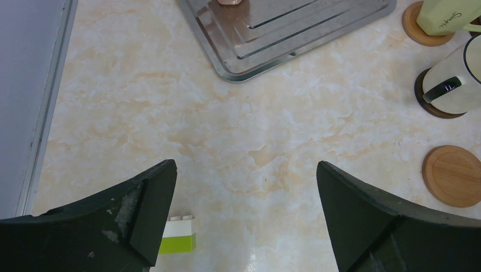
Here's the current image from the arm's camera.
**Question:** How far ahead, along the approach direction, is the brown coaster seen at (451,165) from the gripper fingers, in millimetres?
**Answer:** 116

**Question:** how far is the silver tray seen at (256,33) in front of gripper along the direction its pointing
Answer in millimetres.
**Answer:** 321

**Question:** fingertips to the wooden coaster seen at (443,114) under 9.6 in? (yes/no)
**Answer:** No.

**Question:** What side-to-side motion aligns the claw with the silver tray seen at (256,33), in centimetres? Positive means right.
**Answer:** +1.9

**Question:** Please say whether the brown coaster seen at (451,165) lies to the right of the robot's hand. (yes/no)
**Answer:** Yes.

